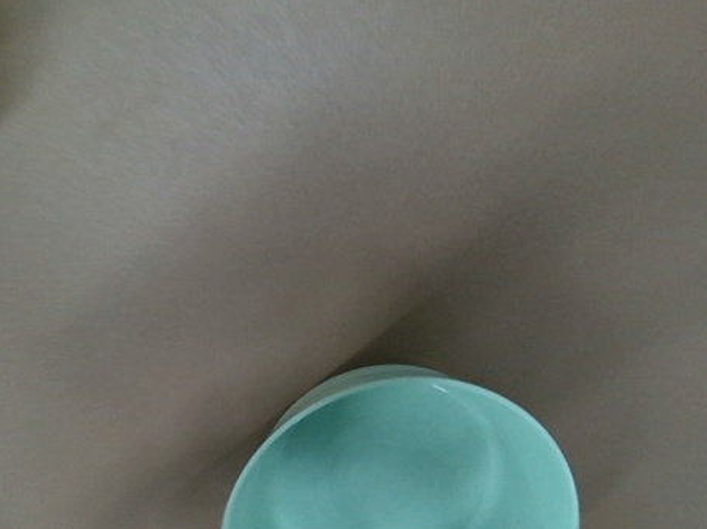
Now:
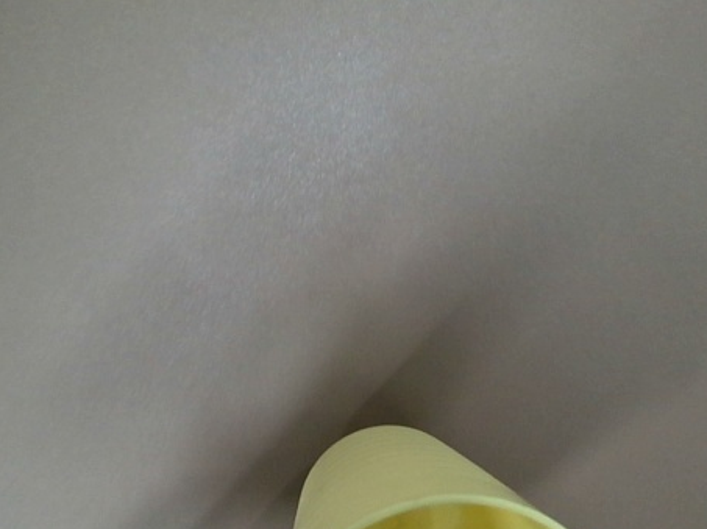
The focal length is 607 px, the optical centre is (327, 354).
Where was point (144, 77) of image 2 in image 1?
out of view
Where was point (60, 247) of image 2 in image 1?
out of view
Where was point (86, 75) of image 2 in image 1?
out of view
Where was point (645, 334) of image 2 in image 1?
out of view
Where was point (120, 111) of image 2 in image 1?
out of view
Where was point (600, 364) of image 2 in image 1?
out of view
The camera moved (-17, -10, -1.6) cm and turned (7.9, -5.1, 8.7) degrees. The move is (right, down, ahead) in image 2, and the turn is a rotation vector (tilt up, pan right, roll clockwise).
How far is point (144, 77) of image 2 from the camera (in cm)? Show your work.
Same point in image 1: out of view, so can't triangulate
Depth by eye ≈ 18.4 cm
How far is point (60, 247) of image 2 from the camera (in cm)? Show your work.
Same point in image 1: out of view, so can't triangulate
Depth by eye ≈ 19.3 cm
